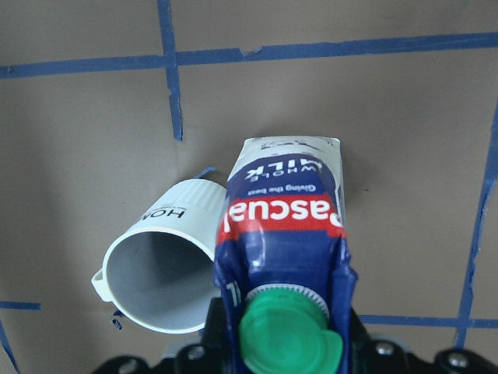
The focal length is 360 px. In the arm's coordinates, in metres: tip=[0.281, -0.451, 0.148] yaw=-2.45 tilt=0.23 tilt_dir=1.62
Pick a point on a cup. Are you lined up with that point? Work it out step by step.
Cup: at (154, 274)
Going straight down, the gripper lands at: (289, 202)
Error right in the image ≈ -0.104 m
Error up in the image ≈ -0.044 m
Image right, in the arm's axes = (cos(yaw), sin(yaw)) = (cos(-2.45), sin(-2.45)) = (-0.770, -0.638)
Image up, in the arm's axes = (-sin(yaw), cos(yaw)) = (0.638, -0.770)
Move = error right × image right + error up × image up = -0.104 × (-0.770, -0.638) + (-0.044) × (0.638, -0.770) = (0.052, 0.100) m
Goal = tip + move = (0.281, -0.451) + (0.052, 0.100) = (0.333, -0.351) m
Distance to move = √(0.052² + 0.100²) = 0.113 m
Lined up (within 0.02 m)? 0.113 ≥ 0.02, so no
